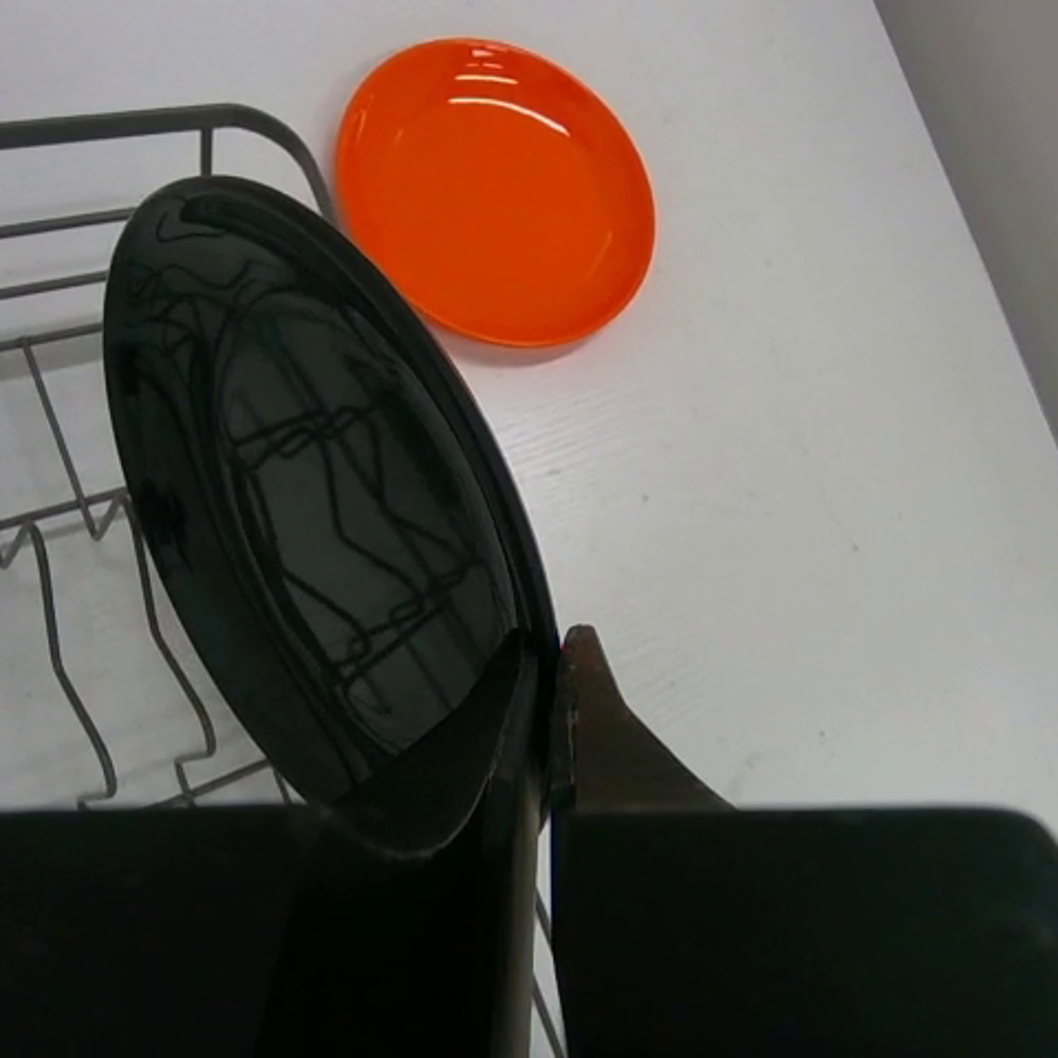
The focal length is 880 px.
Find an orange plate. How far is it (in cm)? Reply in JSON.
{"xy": [490, 181], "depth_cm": 40.7}
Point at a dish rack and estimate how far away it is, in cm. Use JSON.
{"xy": [40, 677], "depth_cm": 30.5}
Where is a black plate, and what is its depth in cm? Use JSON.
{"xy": [325, 497], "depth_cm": 17.4}
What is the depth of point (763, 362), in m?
0.458
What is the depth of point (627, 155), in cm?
42.7
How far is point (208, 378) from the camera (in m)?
0.176
